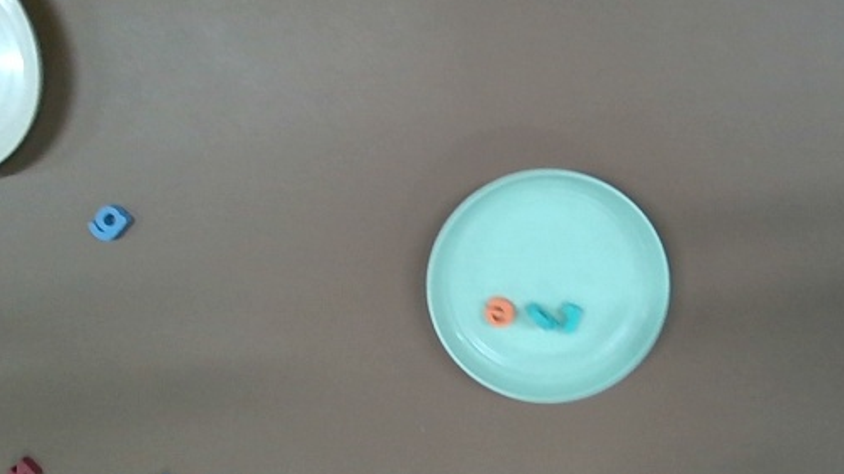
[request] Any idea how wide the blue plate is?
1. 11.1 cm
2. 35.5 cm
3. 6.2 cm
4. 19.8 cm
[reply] 4
